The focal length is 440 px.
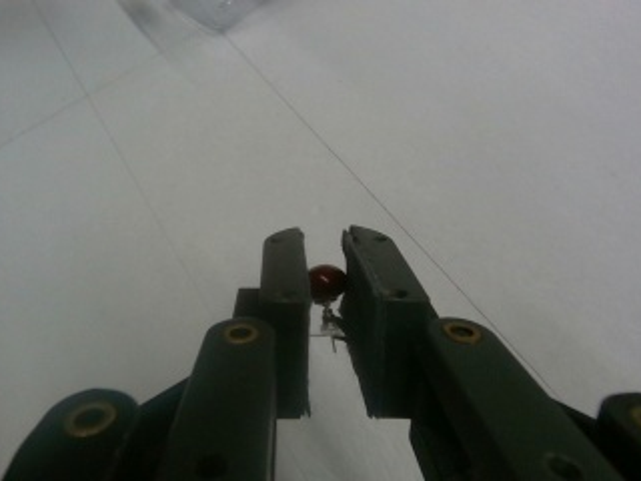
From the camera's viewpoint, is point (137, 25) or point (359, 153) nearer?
point (359, 153)

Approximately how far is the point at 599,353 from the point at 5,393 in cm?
24.6

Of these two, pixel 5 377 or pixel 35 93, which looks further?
pixel 35 93

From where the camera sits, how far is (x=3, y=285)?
0.677 ft

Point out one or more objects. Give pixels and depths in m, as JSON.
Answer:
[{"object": "small red bead", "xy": [323, 281], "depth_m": 0.094}]

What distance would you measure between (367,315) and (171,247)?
5.90 inches

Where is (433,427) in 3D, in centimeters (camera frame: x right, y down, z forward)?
(1.7, 2.9, 6.9)

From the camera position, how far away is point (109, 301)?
19.7 centimetres

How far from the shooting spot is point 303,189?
0.698ft

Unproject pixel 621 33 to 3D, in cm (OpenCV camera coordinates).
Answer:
(15.5, -10.7, 23.6)

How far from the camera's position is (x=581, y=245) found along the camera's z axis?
0.617ft

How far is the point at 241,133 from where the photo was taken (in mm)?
232

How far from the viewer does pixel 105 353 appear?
0.613ft

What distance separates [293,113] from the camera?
23.4 cm

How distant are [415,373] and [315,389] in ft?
0.344

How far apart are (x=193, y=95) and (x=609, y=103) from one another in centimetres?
21.5

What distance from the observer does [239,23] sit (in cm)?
27.0
